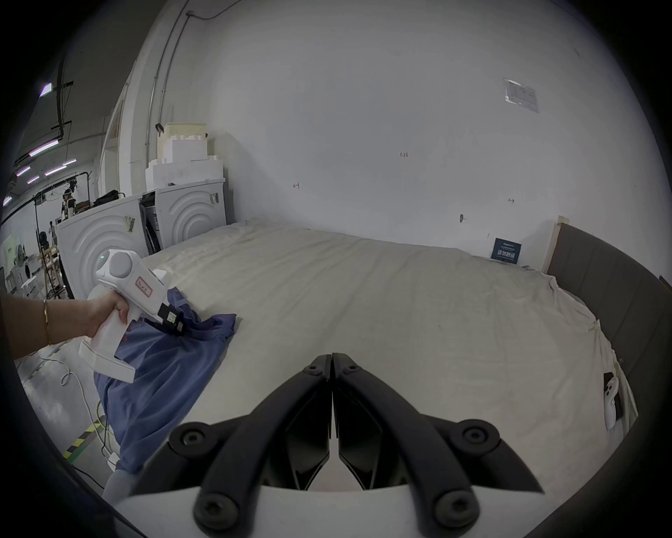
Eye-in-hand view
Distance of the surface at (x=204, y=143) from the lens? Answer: About 102 cm
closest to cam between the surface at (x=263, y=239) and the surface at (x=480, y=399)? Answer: The surface at (x=480, y=399)
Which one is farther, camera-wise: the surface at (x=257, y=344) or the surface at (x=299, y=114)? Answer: The surface at (x=299, y=114)
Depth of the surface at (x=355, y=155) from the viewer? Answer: About 96 cm
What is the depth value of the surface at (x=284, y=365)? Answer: About 31 cm
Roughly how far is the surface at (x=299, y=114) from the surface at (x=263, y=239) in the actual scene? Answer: About 82 cm
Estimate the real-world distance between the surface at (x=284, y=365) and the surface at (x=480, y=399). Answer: About 34 cm
